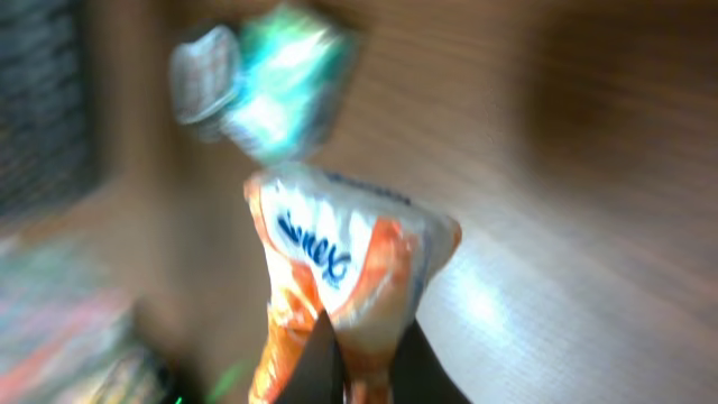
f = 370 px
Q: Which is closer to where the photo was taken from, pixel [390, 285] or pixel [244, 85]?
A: pixel [390, 285]
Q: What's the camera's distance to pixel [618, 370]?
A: 14 centimeters
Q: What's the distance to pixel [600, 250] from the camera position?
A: 14 centimeters
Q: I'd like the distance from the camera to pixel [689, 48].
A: 11 centimeters
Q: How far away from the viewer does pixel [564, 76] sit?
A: 13 centimeters
